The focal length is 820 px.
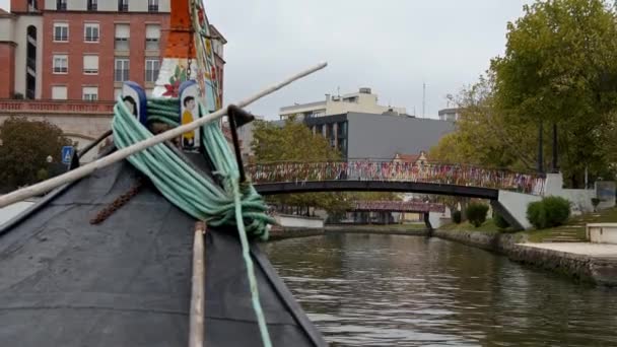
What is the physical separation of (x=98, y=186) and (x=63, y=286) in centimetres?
69

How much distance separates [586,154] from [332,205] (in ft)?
86.2

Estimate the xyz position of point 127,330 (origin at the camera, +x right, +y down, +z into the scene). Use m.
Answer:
(-0.70, 0.60, 3.16)

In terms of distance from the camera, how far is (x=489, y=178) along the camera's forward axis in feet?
95.8

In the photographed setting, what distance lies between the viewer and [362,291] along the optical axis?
51.1ft

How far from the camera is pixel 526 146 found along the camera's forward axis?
36.0 metres

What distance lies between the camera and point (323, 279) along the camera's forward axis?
17.9 metres

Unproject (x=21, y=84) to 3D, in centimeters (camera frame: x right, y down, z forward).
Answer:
(-1545, -479, 4428)

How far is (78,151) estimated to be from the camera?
490cm

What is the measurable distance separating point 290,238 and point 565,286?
82.3ft

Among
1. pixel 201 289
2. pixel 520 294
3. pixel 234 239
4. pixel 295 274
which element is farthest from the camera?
pixel 295 274

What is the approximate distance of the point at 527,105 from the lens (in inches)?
1081

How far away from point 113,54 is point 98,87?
1892 millimetres

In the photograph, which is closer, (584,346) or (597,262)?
(584,346)

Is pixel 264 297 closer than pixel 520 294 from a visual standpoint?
Yes

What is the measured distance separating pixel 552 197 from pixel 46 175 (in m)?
16.8

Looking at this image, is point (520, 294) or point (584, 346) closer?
point (584, 346)

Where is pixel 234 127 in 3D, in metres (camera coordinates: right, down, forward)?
(-0.31, -0.20, 3.49)

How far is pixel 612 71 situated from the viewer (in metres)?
26.2

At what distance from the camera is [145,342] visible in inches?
122

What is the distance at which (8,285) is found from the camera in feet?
11.4

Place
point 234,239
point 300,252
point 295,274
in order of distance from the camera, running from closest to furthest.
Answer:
1. point 234,239
2. point 295,274
3. point 300,252

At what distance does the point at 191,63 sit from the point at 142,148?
1450 millimetres
